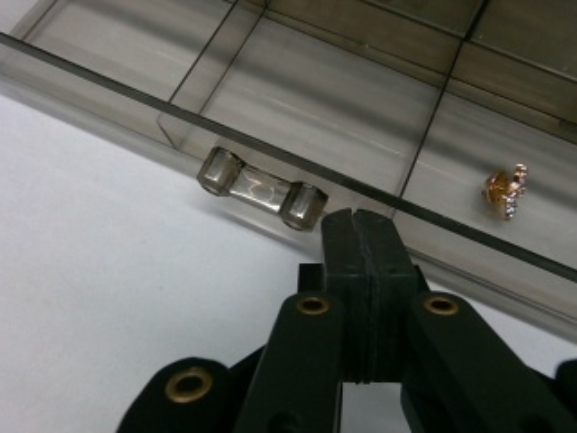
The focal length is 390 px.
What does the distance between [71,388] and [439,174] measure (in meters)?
0.124

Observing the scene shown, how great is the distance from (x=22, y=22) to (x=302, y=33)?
0.340 feet

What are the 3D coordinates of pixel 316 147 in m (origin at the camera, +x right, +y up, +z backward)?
(0.010, 0.023, -0.131)

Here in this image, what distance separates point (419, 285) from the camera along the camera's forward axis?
7.7 centimetres

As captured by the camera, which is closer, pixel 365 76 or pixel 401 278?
pixel 401 278

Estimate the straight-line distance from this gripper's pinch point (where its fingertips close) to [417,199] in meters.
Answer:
0.030

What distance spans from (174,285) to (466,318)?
8.2 centimetres

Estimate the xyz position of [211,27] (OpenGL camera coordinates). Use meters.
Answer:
(-0.029, 0.071, -0.150)

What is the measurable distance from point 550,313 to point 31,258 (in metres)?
0.154

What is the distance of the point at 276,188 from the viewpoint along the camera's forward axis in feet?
0.321

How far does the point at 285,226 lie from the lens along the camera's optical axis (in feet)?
0.388

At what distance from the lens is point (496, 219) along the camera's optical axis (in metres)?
0.120

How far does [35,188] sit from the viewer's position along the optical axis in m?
0.129

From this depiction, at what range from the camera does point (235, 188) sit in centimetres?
9.9

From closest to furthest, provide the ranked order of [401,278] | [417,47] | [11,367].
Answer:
1. [401,278]
2. [11,367]
3. [417,47]

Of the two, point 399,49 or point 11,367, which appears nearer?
point 11,367

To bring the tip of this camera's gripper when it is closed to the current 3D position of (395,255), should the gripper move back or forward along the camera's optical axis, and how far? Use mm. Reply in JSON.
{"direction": "back", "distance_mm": 31}

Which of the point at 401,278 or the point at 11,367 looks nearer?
the point at 401,278

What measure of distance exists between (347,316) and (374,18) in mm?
103

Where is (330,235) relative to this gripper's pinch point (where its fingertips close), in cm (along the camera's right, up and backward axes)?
(-0.8, 0.4, 2.2)

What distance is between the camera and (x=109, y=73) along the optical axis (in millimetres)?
144

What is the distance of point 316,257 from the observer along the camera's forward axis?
108mm

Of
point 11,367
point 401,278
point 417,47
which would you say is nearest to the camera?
point 401,278

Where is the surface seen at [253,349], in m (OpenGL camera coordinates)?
(-0.010, -0.037, -0.110)

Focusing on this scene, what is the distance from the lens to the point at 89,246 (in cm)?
12.2

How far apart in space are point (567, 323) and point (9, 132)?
0.609 feet

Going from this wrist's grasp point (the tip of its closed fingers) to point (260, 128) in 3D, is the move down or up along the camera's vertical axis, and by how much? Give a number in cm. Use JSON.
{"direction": "up", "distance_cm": 3.8}
